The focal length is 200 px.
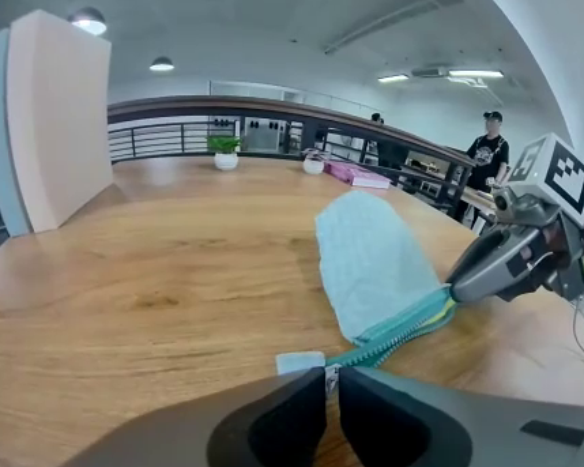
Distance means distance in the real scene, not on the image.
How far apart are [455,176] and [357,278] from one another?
5.798 feet

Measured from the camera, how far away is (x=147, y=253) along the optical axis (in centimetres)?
20.9

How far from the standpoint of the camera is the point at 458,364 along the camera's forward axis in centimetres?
10.8

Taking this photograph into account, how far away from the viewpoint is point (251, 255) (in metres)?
0.223

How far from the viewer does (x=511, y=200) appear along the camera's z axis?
0.473ft

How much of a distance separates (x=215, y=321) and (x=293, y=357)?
0.063m

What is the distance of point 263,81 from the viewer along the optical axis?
4825mm

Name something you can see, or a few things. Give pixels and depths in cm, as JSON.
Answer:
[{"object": "small pale tag", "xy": [300, 362], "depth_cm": 12.0}]

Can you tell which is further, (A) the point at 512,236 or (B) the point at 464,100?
(B) the point at 464,100

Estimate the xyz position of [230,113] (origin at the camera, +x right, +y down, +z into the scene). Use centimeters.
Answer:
(-25.1, -47.7, 79.1)

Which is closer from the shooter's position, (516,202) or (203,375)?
(203,375)

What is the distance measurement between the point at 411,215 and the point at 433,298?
34.5 centimetres

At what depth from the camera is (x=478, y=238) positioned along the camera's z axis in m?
0.180

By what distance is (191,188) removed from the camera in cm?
40.7

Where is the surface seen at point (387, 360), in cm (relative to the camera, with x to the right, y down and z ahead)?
(6.7, 9.1, 12.0)

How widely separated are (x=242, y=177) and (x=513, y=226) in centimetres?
51.4

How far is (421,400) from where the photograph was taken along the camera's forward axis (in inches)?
1.89

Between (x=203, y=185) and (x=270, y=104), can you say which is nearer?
(x=203, y=185)
